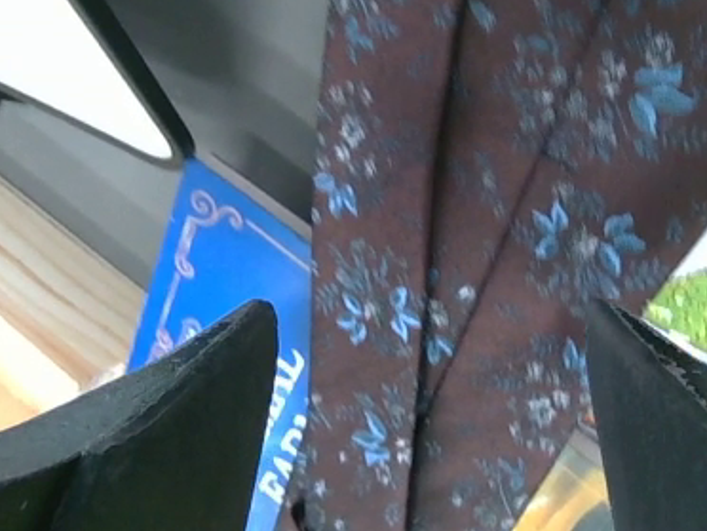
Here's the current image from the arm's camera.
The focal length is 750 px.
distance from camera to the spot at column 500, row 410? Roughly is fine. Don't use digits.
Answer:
Nineteen centimetres
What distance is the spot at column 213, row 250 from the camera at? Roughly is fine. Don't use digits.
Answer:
Twenty-two centimetres
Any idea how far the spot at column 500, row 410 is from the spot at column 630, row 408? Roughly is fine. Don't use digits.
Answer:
Eight centimetres
